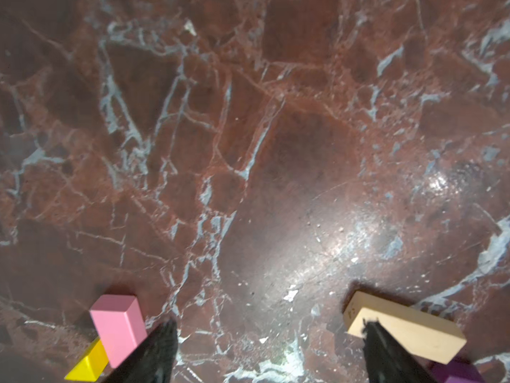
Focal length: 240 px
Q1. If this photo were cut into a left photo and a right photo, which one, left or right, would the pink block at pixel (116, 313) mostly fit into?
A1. left

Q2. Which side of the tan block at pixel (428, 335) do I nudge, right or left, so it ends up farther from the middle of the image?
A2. left

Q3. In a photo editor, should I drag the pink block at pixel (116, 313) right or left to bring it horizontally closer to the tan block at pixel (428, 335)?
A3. right

